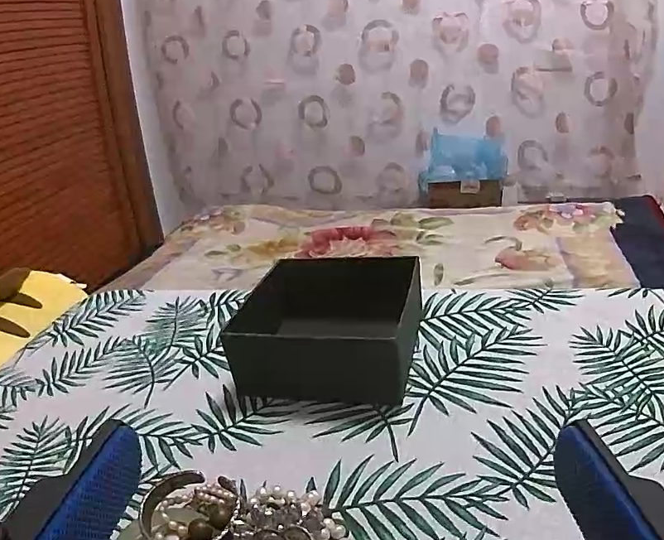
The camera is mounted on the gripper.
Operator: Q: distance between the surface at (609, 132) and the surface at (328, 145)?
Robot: 1.27 meters
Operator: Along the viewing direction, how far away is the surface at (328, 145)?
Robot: 2.27 meters
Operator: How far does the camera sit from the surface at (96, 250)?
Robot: 1.33 meters
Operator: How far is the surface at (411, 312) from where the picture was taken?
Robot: 0.38 meters
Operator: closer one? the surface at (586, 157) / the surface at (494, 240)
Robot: The surface at (494, 240)
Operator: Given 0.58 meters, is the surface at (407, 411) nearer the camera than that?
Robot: Yes
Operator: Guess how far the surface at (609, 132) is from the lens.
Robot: 1.92 meters
